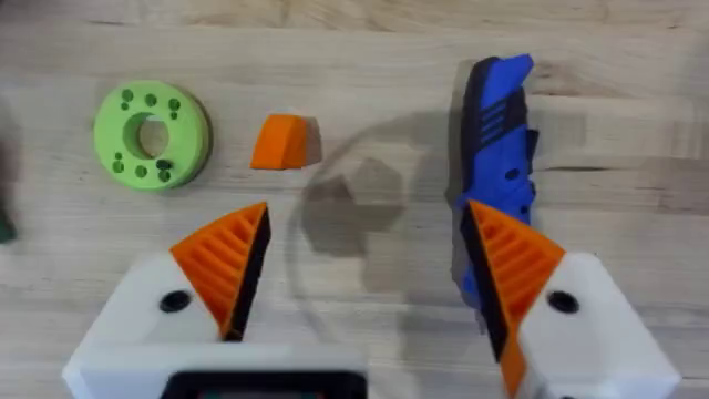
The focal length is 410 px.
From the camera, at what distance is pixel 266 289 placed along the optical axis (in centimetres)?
35.1

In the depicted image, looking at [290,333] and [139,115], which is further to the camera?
[290,333]

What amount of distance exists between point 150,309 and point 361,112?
0.812 ft

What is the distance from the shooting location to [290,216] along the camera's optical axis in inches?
13.58

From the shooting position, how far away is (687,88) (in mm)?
326

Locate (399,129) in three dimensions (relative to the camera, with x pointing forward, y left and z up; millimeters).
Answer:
(336, -33, 53)

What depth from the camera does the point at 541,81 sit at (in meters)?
0.33

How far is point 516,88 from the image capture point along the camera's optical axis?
296 millimetres

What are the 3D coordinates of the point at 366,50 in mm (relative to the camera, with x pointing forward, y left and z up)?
(332, -5, 117)

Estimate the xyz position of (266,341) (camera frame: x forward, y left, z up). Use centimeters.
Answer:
(35.0, 8.0, -12.9)

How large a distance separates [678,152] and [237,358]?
37.9 cm

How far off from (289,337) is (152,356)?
10.62 inches

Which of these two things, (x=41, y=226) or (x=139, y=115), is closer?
(x=139, y=115)

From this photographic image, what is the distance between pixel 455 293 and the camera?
345 millimetres

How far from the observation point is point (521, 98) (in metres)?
0.30

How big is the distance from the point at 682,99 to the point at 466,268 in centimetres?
22.1

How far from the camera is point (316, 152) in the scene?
1.115 feet

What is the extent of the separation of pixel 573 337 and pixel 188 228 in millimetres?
316

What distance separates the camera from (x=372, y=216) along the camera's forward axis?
0.34 meters

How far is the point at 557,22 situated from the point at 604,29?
38 millimetres

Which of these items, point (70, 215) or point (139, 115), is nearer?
point (139, 115)
